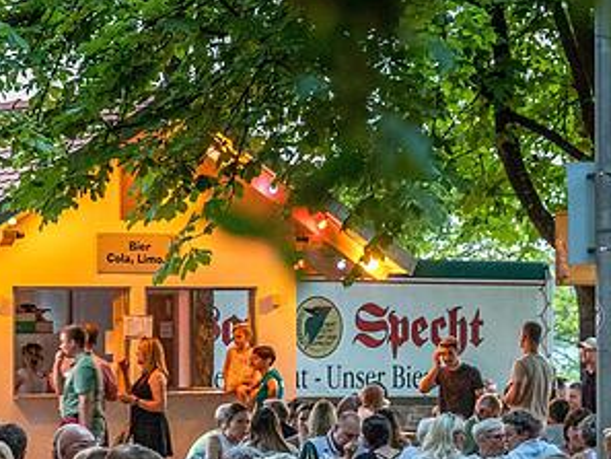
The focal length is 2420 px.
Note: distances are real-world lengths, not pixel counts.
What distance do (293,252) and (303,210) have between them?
10.1 inches

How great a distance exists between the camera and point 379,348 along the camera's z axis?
29556mm

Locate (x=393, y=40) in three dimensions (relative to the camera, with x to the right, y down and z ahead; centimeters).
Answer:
(12, -25, 320)

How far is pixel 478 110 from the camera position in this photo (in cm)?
2289

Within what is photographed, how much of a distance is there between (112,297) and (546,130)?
696cm

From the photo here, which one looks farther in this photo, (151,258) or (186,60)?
(151,258)

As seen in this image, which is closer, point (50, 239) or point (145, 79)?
point (145, 79)

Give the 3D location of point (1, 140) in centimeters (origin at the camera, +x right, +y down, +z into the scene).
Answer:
(-206, -60, 1626)

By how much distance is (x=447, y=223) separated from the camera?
128 inches

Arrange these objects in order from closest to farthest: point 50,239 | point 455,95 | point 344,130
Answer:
point 344,130 → point 455,95 → point 50,239

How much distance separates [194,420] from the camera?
27833 millimetres

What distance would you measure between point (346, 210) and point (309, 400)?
83.1 feet

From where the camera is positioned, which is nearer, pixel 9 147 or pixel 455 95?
pixel 9 147

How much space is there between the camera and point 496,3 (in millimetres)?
18484

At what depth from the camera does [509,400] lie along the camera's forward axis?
21273mm

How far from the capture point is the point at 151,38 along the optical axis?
1486 cm

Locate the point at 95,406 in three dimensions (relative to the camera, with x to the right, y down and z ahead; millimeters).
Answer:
(-1936, 1633, 22227)

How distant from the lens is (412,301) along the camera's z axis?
97.9 ft

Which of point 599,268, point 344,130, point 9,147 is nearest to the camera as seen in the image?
point 344,130

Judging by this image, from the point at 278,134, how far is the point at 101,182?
12752 mm

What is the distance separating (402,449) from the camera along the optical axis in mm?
17665

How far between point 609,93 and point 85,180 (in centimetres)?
396

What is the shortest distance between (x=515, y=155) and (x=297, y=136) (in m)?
20.2
